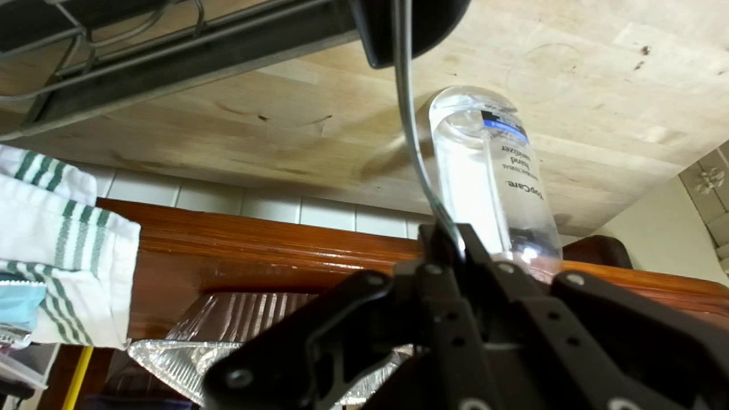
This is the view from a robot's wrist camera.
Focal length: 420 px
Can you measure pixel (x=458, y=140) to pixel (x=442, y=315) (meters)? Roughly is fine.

0.31

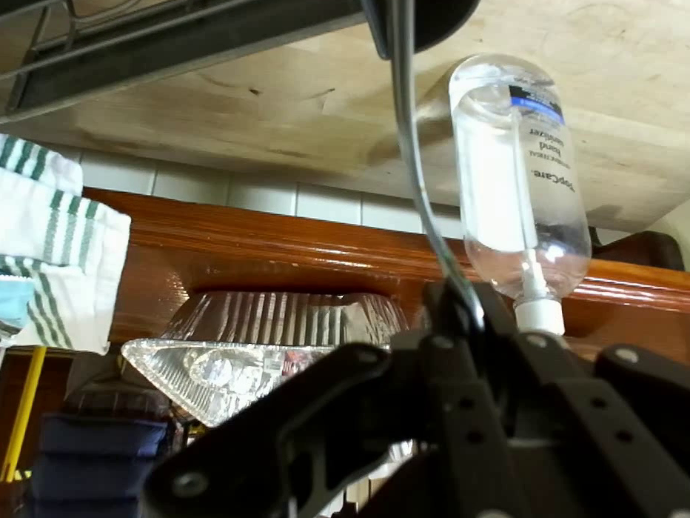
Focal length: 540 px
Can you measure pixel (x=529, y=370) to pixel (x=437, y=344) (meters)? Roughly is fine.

0.02

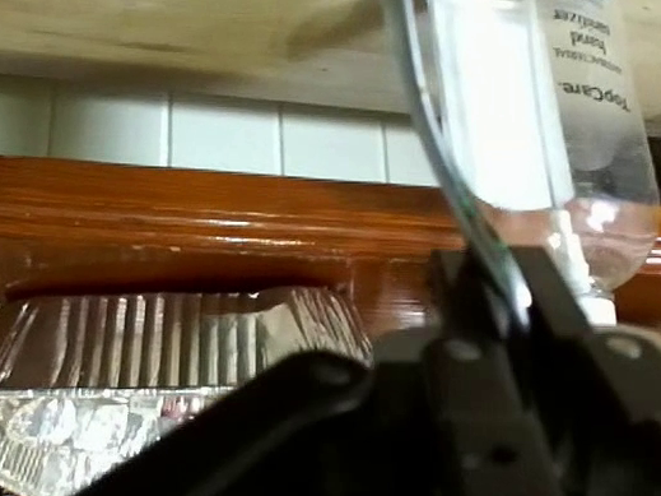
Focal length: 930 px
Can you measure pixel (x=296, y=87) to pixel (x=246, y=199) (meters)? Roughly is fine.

0.18

